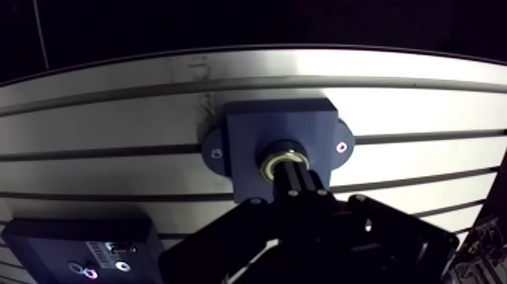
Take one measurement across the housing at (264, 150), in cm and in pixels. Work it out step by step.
True span ≈ 11.9 cm
Opposite edges: (201, 153), (353, 146)
Span in pixels = √((353 - 201)² + (153 - 146)²) = 152 px
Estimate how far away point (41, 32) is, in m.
0.175
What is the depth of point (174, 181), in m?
0.243
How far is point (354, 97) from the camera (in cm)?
20.8
